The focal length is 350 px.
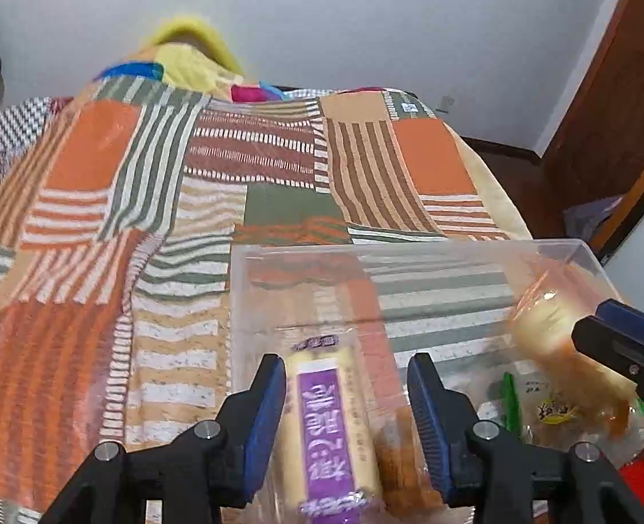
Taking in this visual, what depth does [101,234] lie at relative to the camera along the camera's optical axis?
1.155ft

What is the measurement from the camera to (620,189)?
132.2 cm

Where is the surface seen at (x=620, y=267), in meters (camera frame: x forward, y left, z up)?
(0.953, -1.100, -0.009)

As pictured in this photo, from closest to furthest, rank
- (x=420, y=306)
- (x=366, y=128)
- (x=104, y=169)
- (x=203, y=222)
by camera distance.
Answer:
1. (x=420, y=306)
2. (x=203, y=222)
3. (x=104, y=169)
4. (x=366, y=128)

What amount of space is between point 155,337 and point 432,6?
5.299ft

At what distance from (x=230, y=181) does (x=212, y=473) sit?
40.2 centimetres

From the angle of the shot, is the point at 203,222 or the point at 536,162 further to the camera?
the point at 536,162

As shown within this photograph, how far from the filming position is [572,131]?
5.302ft

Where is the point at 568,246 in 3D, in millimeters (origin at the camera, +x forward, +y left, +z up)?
(216, -184, 13)

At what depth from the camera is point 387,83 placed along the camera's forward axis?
4.800 feet

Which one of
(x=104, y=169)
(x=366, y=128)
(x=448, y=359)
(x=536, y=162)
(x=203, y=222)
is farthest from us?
(x=536, y=162)

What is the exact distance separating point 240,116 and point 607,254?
1329 mm

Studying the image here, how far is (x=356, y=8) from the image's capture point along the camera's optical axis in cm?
115.2

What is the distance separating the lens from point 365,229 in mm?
373

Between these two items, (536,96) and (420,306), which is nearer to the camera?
(420,306)

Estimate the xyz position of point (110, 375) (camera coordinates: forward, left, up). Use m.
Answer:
(0.205, 0.150, -0.077)

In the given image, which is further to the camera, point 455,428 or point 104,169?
point 104,169

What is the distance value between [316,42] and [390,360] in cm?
140.9

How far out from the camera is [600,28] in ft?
3.900

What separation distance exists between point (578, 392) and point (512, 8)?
6.028ft

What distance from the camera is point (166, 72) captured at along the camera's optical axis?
0.549 metres

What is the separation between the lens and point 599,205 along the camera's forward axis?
126.5cm

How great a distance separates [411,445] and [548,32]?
6.888 ft
